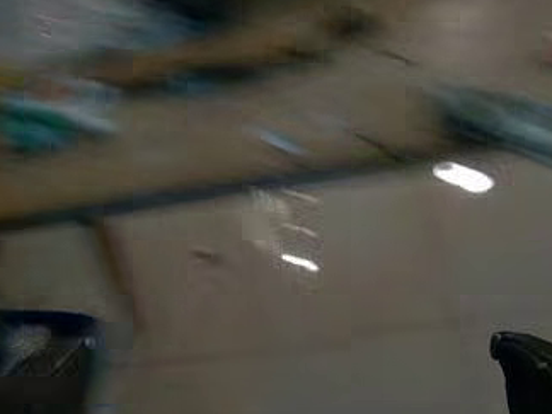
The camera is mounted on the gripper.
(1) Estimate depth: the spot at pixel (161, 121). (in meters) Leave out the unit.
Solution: 0.454
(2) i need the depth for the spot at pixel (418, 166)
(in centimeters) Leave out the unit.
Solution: 35.1
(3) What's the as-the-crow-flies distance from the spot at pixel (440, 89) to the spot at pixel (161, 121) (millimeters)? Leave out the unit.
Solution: 176
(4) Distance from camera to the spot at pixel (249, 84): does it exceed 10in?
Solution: yep
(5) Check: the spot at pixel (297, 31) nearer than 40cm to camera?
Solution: nope
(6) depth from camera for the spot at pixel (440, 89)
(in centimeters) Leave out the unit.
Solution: 41.2
